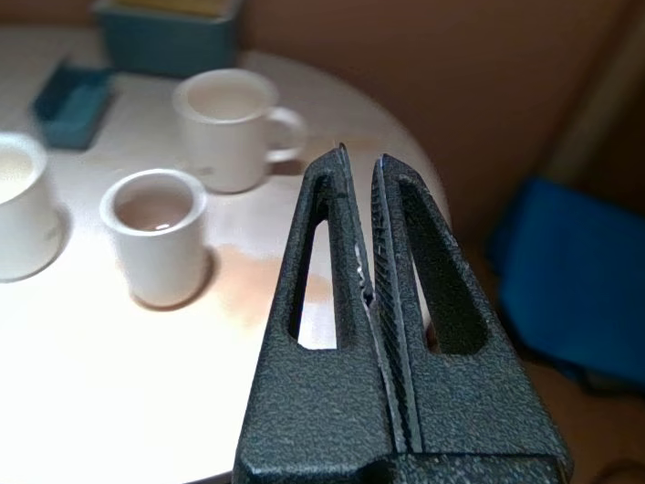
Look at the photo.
Prompt: For a two-finger grasp, how wide is the cup at x=228, y=98, in m?
Response: 0.115m

